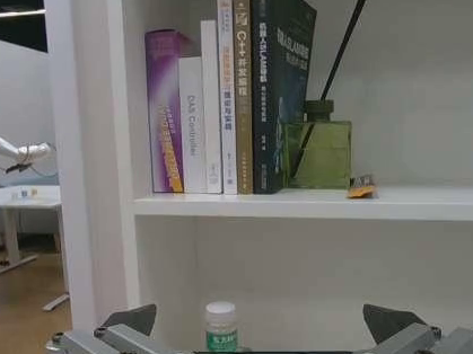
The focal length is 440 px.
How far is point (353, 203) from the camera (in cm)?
47.9
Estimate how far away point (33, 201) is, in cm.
310.1
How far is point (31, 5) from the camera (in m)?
5.735
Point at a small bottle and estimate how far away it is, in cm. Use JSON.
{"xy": [221, 332], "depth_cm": 56.0}
